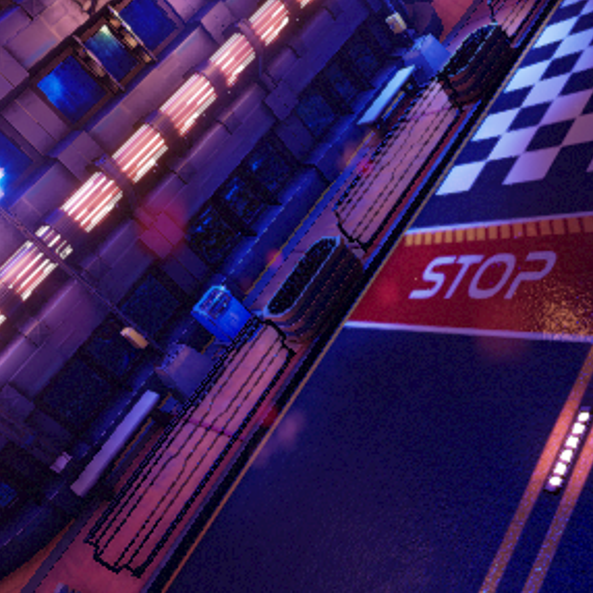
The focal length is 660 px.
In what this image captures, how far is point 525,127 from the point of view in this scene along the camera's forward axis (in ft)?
46.1

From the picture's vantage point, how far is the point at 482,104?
15.9 m

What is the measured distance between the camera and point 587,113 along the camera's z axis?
12856 mm

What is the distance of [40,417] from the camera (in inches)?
576

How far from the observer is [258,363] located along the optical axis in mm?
12894

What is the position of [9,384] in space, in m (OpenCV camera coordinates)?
(-5.83, 1.76, 13.89)

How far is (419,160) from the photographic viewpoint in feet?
52.0

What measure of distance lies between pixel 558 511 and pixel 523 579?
0.87 meters

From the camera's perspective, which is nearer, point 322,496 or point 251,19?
point 322,496

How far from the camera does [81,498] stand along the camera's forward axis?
47.6 ft

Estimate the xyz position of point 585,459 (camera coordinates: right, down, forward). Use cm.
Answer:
(343, 191, 777)

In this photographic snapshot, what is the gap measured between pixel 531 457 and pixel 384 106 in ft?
39.8

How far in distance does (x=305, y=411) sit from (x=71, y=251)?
6096 millimetres

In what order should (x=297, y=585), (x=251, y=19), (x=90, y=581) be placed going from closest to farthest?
1. (x=297, y=585)
2. (x=90, y=581)
3. (x=251, y=19)

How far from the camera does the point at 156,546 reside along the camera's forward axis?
462 inches

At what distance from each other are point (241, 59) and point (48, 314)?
7427mm

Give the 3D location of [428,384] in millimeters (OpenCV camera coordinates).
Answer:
(2101, 1370, 10461)

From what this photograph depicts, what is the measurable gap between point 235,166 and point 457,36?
8919 millimetres

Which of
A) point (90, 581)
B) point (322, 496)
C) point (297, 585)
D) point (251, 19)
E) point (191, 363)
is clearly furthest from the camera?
point (251, 19)

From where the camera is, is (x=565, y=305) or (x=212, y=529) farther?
(x=212, y=529)

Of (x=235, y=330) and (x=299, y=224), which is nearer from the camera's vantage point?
(x=235, y=330)

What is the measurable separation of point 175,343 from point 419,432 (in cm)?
693

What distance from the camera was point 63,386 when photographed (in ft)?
49.8
